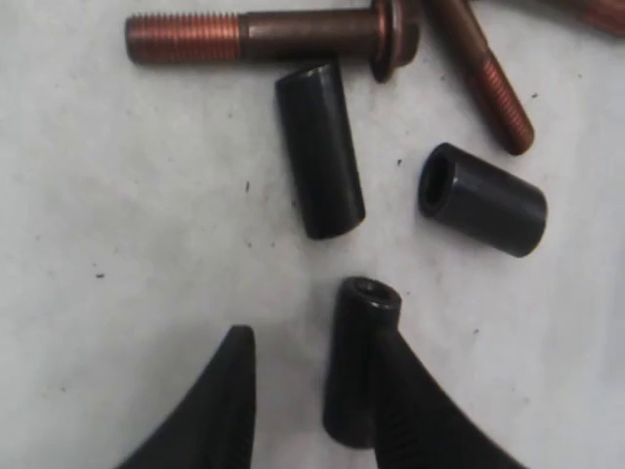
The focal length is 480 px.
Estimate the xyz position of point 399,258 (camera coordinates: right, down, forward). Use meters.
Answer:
(0.022, 0.012, 0.128)

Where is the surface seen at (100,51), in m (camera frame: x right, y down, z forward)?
(-0.044, -0.033, 0.100)

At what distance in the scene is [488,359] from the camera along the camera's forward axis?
0.14 metres

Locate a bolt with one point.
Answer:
[274,33]

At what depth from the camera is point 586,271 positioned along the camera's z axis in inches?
5.71

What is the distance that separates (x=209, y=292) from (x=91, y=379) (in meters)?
0.03

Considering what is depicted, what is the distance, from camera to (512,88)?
12.0cm

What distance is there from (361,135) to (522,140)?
1.61 inches

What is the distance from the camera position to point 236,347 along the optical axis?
104 millimetres

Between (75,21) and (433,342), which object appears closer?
(75,21)

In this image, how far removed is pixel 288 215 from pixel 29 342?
6.4cm

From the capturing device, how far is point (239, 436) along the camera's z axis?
0.10 meters

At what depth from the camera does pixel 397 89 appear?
11.9cm

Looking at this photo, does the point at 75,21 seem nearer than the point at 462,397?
Yes

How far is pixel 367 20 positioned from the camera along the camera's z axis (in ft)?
0.34

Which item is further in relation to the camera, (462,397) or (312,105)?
(462,397)

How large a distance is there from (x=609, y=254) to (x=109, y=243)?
13.9 centimetres

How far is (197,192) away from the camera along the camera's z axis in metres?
0.11
